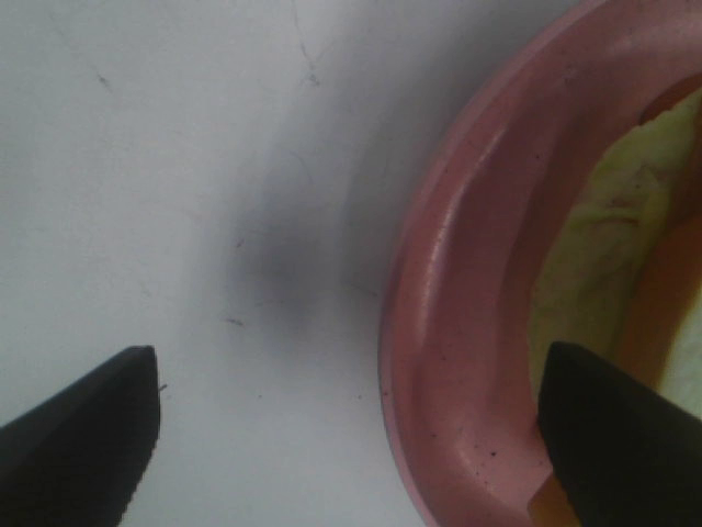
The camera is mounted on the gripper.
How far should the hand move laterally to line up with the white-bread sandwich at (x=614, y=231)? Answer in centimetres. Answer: Roughly 7.3 centimetres to the right for the white-bread sandwich at (x=614, y=231).
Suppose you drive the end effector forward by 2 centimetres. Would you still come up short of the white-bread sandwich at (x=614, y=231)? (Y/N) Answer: Y.
